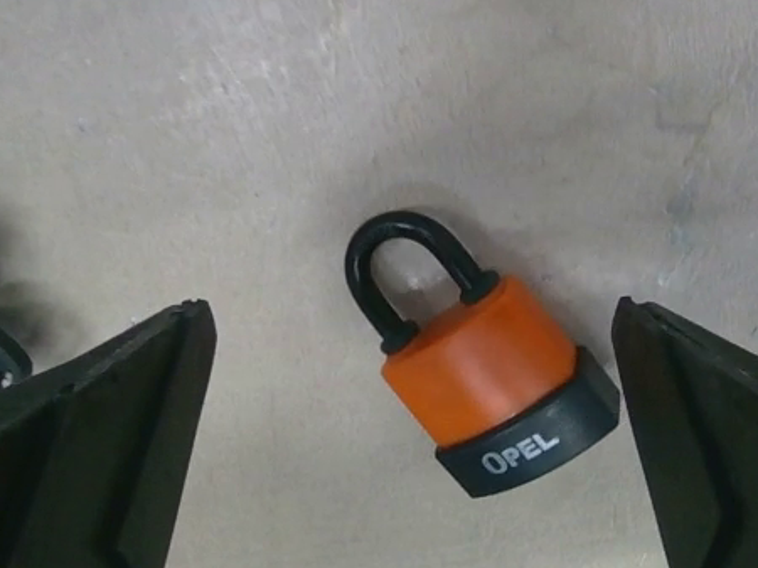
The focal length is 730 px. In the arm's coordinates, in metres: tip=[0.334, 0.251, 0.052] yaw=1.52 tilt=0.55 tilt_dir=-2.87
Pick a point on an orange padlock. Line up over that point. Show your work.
Orange padlock: at (507, 393)
Going straight down, the gripper lands at: (438, 260)
Offset right in the image ≈ 0.018 m
Offset up in the image ≈ -0.028 m
Image right, in the arm's axes = (cos(yaw), sin(yaw)) = (cos(1.52), sin(1.52)) = (0.051, 0.999)
Image up, in the arm's axes = (-sin(yaw), cos(yaw)) = (-0.999, 0.051)
Move = offset right × image right + offset up × image up = 0.018 × (0.051, 0.999) + (-0.028) × (-0.999, 0.051) = (0.029, 0.017) m
New position = tip + move = (0.334, 0.251) + (0.029, 0.017) = (0.363, 0.268) m
Distance to move = √(0.029² + 0.017²) = 0.034 m
Lined up before moving (within 0.02 m)? 0.034 ≥ 0.02, so no
